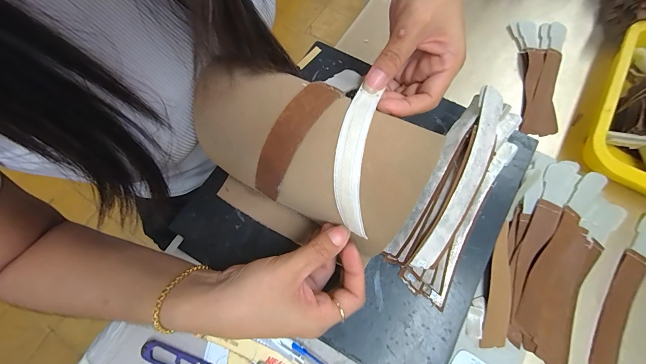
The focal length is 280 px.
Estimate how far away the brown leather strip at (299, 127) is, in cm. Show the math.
Edges: (349, 69), (260, 192)
Real size: about 11.6 cm
Size in the image = sqrt((349 - 260)^2 + (192 - 69)^2) = 152 px
Depth = focal length * real size / size in the image = 280 * 11.6 / 152 = 21.4 cm
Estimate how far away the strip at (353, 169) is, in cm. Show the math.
Edges: (363, 85), (347, 227)
Real size: about 10.4 cm
Size in the image = sqrt((363 - 347)^2 + (227 - 85)^2) = 143 px
Depth = focal length * real size / size in the image = 280 * 10.4 / 143 = 20.4 cm
